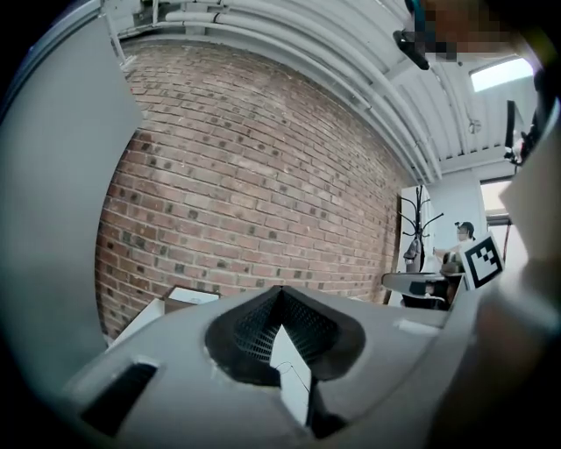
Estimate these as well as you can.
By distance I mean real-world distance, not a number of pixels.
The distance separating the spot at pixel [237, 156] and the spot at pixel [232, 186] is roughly 5.9 inches.
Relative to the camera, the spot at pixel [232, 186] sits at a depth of 21.9 inches.
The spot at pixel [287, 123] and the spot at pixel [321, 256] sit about 32.0 inches from each other.
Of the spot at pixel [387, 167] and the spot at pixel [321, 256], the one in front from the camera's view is the spot at pixel [321, 256].
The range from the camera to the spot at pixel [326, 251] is 29.2 inches.
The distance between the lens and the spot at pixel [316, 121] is 30.6 inches.
